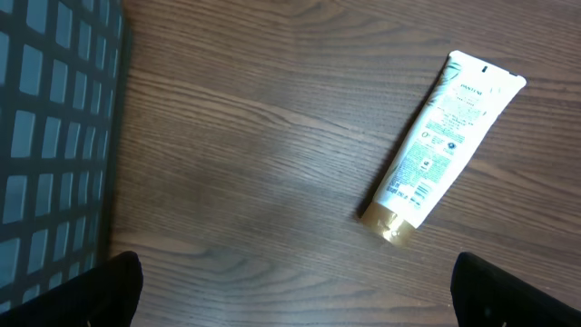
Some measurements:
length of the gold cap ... 46 mm
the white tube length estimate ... 203 mm
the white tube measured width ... 61 mm
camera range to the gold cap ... 275 mm
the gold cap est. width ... 23 mm
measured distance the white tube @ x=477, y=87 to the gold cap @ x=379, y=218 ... 162 mm
